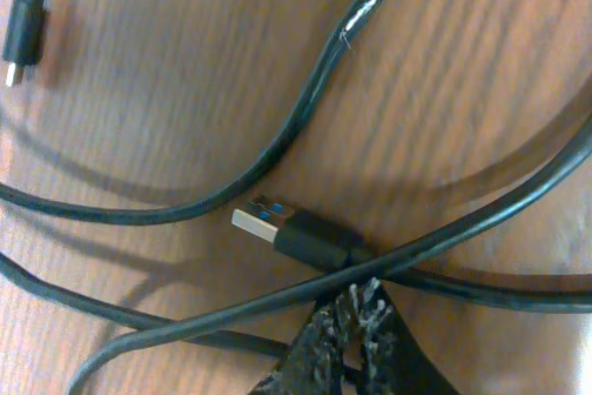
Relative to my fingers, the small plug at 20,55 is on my left.
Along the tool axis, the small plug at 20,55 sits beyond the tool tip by 6.3 cm.
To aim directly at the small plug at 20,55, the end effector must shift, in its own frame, up.
